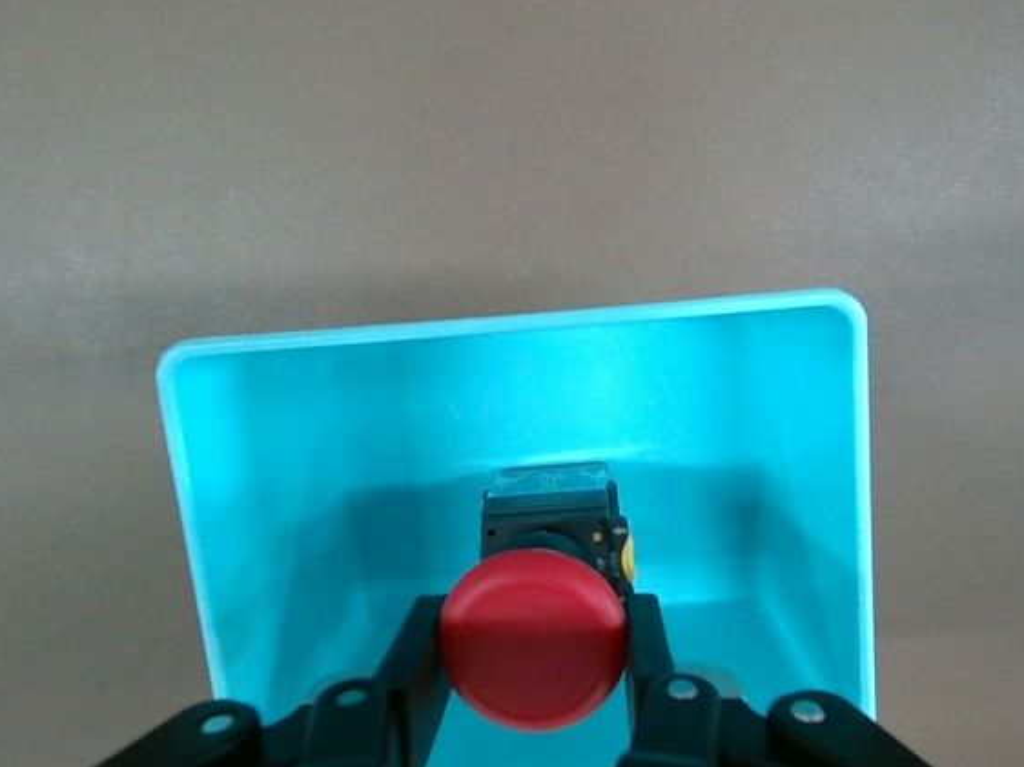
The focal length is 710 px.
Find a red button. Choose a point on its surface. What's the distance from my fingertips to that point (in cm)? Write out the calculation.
Where the fingertips would meet: pixel (537, 635), depth ≈ 16.4 cm
Red button: pixel (532, 633), depth ≈ 13.7 cm
Ahead = object depth − fingertip depth = 13.7 − 16.4 = -2.7 cm
Right of the fingertips ≈ 0.1 cm
Down from the fingertips ≈ -1.1 cm
Total distance = √(ahead² + right² + down²) = √((-2.7)² + 0.1² + (-1.1)²) = 2.9 cm
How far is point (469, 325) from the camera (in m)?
0.158
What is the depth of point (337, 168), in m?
0.203
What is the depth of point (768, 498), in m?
0.208
